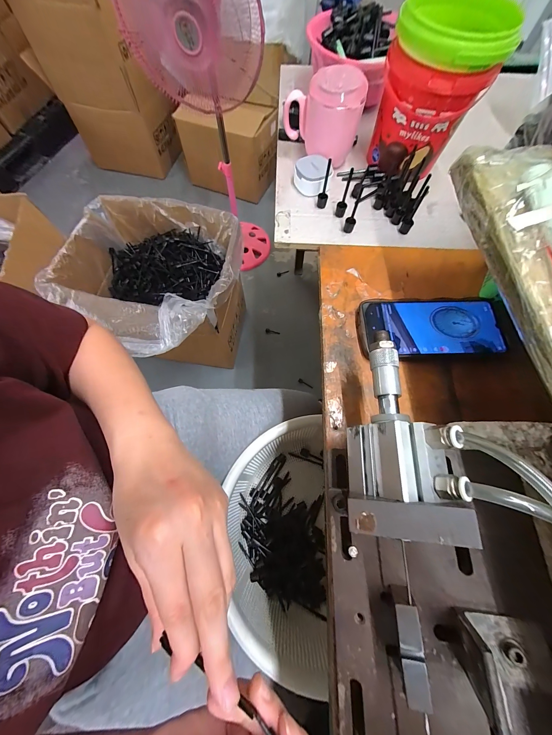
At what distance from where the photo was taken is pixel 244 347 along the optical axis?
110.9 cm

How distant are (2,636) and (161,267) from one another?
792 mm

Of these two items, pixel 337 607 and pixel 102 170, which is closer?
pixel 337 607

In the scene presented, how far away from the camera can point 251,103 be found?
1.13m

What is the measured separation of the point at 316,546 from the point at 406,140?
0.67 metres

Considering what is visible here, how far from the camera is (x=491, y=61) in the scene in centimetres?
28.2

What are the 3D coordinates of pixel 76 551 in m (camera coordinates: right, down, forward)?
(-0.154, 0.142, 0.195)

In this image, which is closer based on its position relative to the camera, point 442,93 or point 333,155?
point 442,93

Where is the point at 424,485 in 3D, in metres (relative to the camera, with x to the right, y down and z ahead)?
(0.097, 0.077, 0.165)

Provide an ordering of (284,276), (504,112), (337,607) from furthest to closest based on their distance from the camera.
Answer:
(284,276)
(504,112)
(337,607)

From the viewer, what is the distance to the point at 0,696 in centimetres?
15.0

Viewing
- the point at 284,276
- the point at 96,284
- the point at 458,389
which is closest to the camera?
the point at 458,389

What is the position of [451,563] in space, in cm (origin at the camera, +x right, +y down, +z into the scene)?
(13.3, 14.8, 19.1)

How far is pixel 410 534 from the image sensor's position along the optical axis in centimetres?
14.8

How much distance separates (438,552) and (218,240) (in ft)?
2.78

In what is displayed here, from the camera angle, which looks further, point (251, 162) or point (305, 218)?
point (251, 162)

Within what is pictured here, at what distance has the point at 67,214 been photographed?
4.728ft

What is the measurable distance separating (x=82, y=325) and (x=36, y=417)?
12.3 centimetres

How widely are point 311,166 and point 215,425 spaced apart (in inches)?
16.62

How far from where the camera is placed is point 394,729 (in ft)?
0.56

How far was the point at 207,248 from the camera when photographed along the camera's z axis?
2.637 ft

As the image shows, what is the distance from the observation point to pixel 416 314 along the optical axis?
0.999ft

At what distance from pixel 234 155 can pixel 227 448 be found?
1.36 metres
